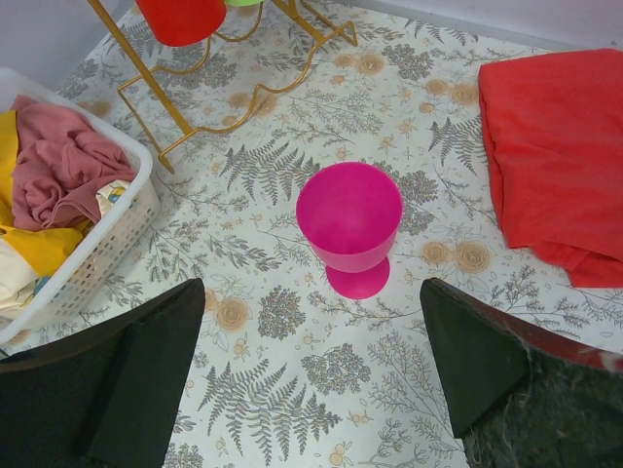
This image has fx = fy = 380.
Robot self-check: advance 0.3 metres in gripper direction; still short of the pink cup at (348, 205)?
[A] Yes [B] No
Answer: B
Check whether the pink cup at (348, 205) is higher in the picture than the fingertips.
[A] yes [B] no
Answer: A
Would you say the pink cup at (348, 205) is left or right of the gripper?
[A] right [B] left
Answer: A
